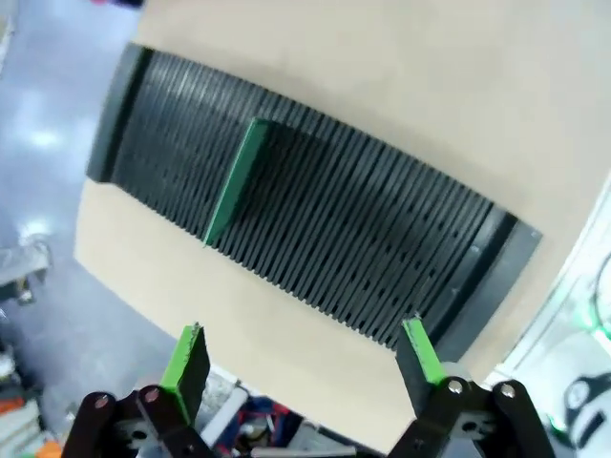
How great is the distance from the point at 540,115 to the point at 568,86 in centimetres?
5.1

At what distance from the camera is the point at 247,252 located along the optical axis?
0.362 m

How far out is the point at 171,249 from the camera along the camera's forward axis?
1.345ft

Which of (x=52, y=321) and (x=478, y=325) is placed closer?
(x=478, y=325)

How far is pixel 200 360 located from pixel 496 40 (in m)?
0.365

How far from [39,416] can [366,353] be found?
4.241 metres

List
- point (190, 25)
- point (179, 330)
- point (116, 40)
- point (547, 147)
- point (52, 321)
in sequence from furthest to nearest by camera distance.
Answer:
1. point (52, 321)
2. point (116, 40)
3. point (179, 330)
4. point (190, 25)
5. point (547, 147)

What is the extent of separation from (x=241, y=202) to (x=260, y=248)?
0.170ft

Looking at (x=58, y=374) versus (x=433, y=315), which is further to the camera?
(x=58, y=374)

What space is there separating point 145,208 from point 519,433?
44.0 centimetres

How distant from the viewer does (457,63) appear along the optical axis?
28.6 centimetres

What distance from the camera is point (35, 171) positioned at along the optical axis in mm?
1780

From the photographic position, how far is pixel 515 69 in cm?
26.9

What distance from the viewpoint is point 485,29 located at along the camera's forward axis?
26.9cm

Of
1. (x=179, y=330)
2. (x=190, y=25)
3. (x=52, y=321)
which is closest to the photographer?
(x=190, y=25)

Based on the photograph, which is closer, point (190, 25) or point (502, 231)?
point (502, 231)

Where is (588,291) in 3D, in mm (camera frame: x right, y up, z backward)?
(441, -89, -402)

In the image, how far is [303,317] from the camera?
372 millimetres

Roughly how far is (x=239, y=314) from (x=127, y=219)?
0.201 m

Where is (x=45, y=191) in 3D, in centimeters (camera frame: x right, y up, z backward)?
(-167.4, 27.7, -177.5)

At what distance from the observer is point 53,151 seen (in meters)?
1.696

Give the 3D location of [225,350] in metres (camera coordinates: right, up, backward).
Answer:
(-0.101, -0.149, -0.419)

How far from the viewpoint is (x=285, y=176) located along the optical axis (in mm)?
336
